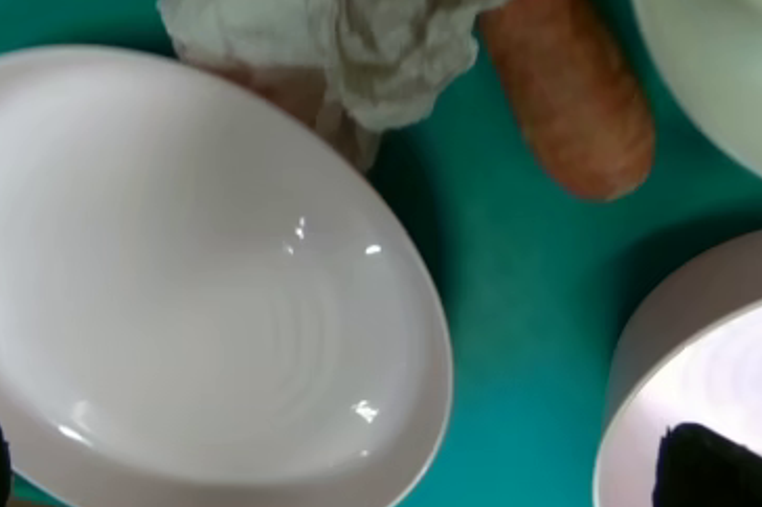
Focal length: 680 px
[request] Can you tell if the round white plate at (x=158, y=292) is to the right of your hand? (yes/no)
[reply] no
[request] Can you tell me whether moving the gripper 270 millimeters forward would bring its fingertips beyond the round white plate at (x=158, y=292)? (yes/no)
[reply] yes
